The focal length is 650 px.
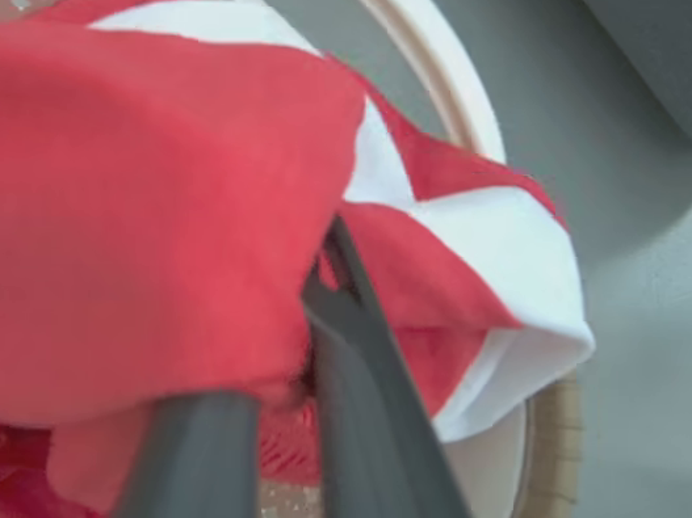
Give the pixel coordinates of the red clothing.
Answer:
(15, 210)

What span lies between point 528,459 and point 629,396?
10.77 inches

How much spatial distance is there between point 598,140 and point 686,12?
12.4cm

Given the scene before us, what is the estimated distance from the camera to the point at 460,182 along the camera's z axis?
0.125 metres

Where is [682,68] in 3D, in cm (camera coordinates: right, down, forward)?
(16.4, -9.3, 31.4)

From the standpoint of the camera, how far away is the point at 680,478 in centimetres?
39.9

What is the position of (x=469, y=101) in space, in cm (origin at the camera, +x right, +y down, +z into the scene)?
(2.4, -3.1, 12.3)

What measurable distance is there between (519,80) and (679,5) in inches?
4.25

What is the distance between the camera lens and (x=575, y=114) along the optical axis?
0.398m

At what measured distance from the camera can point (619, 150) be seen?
0.410m

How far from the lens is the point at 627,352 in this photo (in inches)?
15.50

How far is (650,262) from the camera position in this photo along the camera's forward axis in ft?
1.349

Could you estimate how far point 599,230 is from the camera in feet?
1.298

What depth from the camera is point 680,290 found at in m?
0.421
